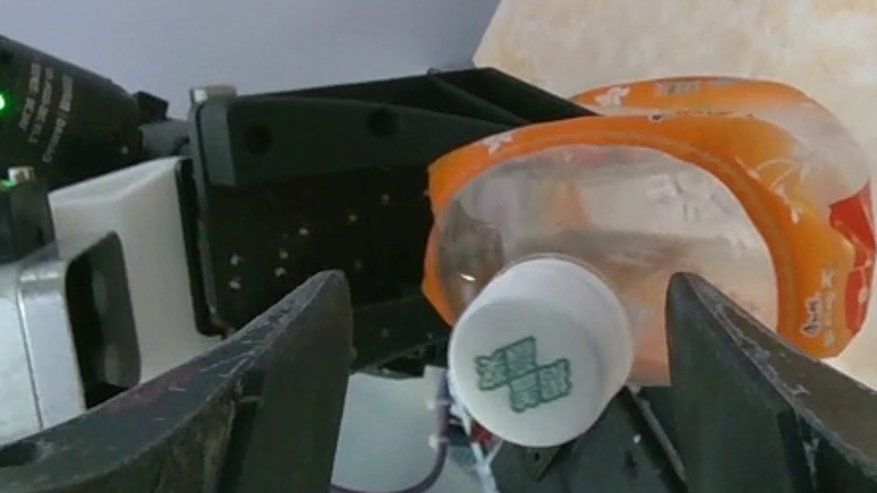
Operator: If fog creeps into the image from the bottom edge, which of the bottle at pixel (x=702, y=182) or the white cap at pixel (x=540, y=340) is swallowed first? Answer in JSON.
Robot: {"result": "the white cap"}
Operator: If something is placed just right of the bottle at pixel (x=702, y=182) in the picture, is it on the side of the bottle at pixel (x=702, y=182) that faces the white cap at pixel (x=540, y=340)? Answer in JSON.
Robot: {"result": "no"}
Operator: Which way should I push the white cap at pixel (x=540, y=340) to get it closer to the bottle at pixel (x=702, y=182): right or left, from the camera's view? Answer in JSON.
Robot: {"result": "right"}
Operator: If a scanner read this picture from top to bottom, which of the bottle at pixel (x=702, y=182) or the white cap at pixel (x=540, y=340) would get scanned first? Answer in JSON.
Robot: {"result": "the bottle"}
